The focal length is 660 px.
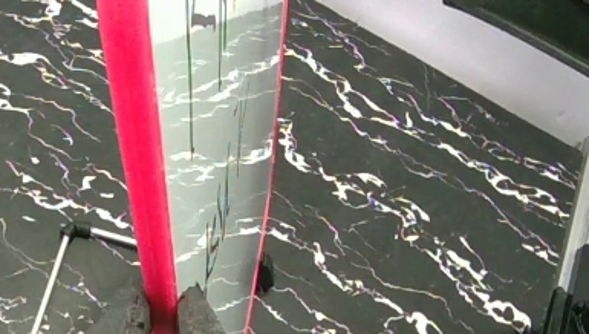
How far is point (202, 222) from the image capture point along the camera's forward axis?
0.161 meters

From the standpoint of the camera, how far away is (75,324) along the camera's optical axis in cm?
45.4

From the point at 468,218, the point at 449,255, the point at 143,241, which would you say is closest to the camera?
the point at 143,241

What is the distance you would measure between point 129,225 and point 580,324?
0.396 metres

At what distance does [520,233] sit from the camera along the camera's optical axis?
69.0cm

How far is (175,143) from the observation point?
12.1 cm

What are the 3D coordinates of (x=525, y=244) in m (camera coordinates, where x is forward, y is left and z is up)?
(0.684, -0.219, -0.076)

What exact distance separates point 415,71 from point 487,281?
0.883ft

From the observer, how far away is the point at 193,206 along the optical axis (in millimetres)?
146

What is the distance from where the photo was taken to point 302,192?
618 mm

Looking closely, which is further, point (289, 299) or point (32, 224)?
point (289, 299)

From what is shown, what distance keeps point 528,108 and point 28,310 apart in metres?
0.605

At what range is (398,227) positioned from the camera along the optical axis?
24.96 inches

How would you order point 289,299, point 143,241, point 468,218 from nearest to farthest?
point 143,241 → point 289,299 → point 468,218

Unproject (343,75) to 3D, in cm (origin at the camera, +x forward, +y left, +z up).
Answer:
(74.4, -4.9, 9.7)

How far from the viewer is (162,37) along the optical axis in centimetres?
10.0

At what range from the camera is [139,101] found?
90 mm

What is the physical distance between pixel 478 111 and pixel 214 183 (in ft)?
2.178

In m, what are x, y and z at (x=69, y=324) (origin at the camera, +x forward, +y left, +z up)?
(0.454, 0.162, -0.113)

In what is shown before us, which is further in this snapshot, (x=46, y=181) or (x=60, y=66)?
(x=60, y=66)

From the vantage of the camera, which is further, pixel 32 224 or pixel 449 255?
pixel 449 255

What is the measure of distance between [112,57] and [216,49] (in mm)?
60

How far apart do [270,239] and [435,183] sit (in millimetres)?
203
